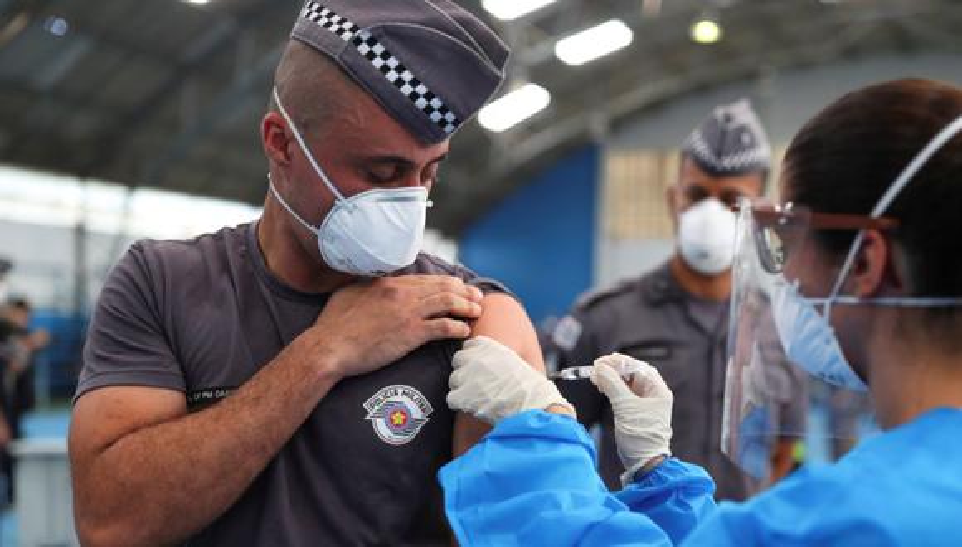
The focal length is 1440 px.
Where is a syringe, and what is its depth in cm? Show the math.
Pixel: (589, 372)
Opposite edges: (548, 375), (644, 367)
Apparent size = √((644 - 548)² + (375 - 367)²) = 96 px
Actual size ≈ 10.6 cm
Distance = focal length × actual size / apparent size = 1440 × 10.6 / 96 = 159.0 cm
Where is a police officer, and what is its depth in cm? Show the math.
Pixel: (682, 304)
Opposite edges: (612, 486), (728, 105)
Apparent size = √((728 - 612)² + (486 - 105)²) = 398 px
Actual size ≈ 65.3 cm
Distance = focal length × actual size / apparent size = 1440 × 65.3 / 398 = 236.3 cm
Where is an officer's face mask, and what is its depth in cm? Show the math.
Pixel: (364, 222)
Opposite edges: (274, 100), (413, 261)
Apparent size = √((413 - 274)² + (261 - 100)²) = 213 px
Actual size ≈ 22.3 cm
Distance = focal length × actual size / apparent size = 1440 × 22.3 / 213 = 150.8 cm
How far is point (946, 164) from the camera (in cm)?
119.5
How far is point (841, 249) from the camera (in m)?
1.259
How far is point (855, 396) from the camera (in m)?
1.336
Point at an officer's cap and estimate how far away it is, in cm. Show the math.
Pixel: (730, 141)
Opposite edges: (684, 145), (767, 140)
Apparent size = √((767 - 684)² + (145 - 140)²) = 83 px
Actual size ≈ 13.8 cm
Distance = focal length × actual size / apparent size = 1440 × 13.8 / 83 = 239.4 cm
